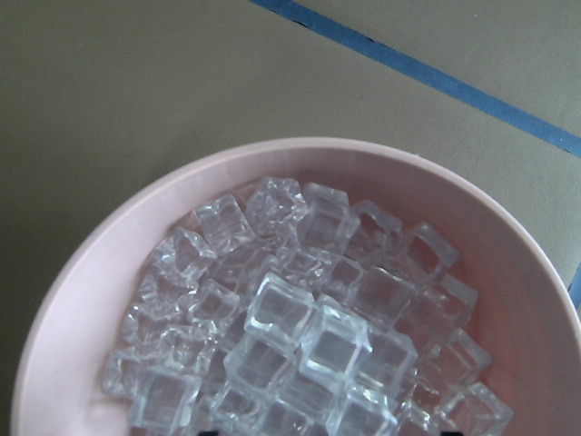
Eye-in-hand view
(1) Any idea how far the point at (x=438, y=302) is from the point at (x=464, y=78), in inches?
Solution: 5.2 inches
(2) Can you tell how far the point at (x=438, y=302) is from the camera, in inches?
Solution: 7.7 inches
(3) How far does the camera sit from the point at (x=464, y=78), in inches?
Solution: 9.5 inches
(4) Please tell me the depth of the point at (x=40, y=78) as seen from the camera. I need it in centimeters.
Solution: 23.0 centimeters
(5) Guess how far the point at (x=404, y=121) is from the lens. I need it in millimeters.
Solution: 241 millimeters
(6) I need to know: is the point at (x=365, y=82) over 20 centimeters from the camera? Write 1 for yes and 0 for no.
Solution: 1
